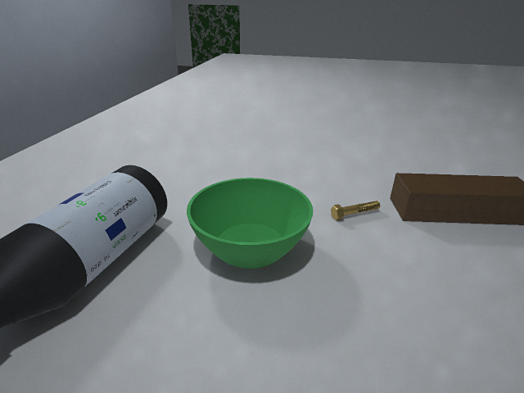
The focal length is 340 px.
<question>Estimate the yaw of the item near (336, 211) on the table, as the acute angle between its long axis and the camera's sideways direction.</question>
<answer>20°</answer>
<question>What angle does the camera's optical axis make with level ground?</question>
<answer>30°</answer>
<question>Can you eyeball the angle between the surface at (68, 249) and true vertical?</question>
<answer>36°</answer>
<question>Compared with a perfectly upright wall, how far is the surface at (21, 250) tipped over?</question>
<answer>59°</answer>
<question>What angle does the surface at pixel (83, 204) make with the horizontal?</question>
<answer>12°</answer>
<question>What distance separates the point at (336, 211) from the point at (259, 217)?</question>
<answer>68 millimetres</answer>
